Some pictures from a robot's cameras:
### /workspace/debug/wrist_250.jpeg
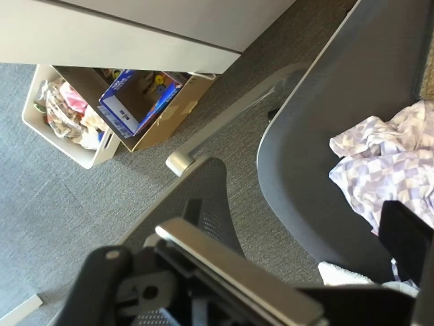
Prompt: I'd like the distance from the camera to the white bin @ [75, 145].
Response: 142.1 cm

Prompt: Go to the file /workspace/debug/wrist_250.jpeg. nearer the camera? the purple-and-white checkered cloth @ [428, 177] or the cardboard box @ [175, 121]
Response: The purple-and-white checkered cloth

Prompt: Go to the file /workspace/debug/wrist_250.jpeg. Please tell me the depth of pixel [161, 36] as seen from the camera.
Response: 66.1 cm

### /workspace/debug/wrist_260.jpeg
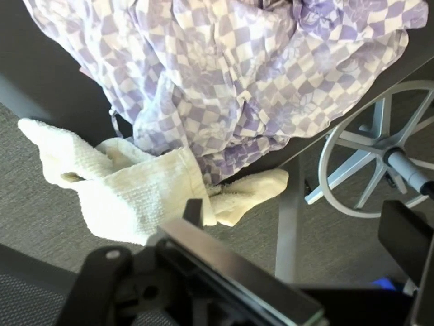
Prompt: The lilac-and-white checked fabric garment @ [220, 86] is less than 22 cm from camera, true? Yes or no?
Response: No

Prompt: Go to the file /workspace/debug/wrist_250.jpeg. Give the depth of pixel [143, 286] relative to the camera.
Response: 10.9 cm

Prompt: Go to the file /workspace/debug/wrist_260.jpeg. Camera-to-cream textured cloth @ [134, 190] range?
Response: 34.4 cm

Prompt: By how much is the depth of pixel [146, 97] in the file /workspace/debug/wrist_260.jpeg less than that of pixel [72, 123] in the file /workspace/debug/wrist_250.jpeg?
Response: 103.1 cm

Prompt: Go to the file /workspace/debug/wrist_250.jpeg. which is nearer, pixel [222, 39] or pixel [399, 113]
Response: Pixel [399, 113]

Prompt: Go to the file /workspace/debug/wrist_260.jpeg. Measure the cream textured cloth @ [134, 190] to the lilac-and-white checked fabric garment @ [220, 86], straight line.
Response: 13.7 cm

